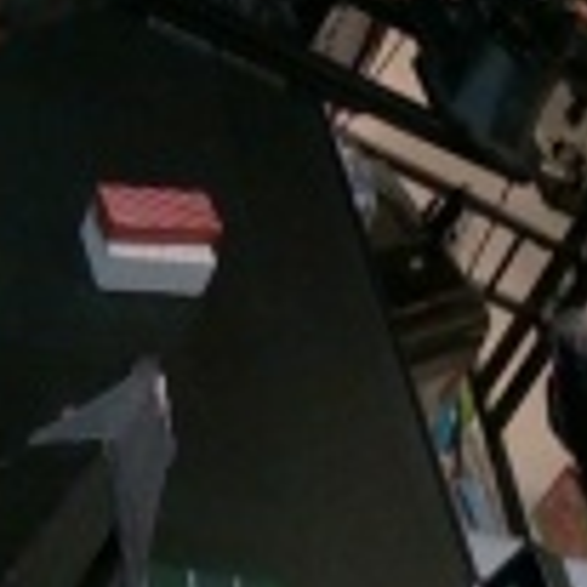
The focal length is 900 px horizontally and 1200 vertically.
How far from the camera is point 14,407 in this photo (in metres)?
0.429

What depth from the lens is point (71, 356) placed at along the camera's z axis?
463mm

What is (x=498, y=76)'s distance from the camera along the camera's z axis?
0.847 meters

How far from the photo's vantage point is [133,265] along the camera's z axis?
50.3 centimetres

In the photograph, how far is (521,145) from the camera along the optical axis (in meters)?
0.876

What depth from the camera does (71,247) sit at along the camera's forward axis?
507 mm

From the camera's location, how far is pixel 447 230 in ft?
3.712
